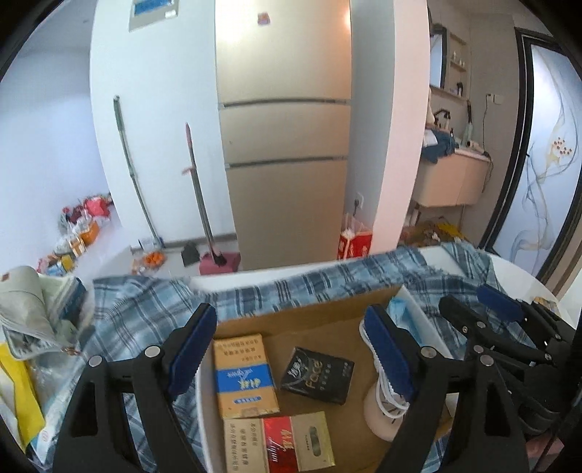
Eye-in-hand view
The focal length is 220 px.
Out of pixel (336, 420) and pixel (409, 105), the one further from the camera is pixel (409, 105).
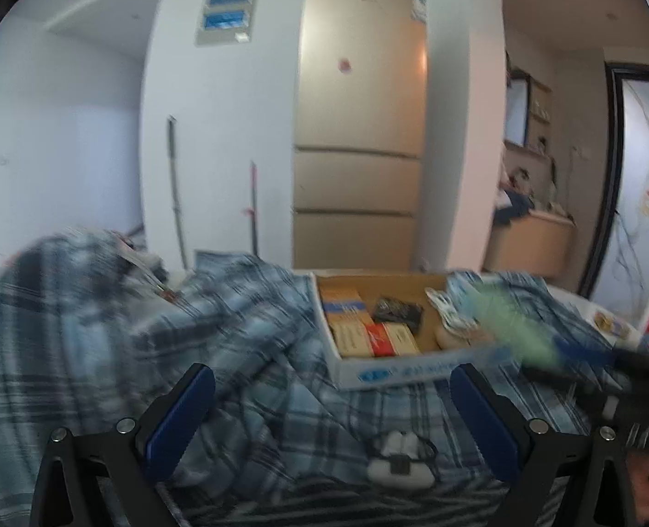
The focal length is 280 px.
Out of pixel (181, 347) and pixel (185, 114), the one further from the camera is pixel (185, 114).
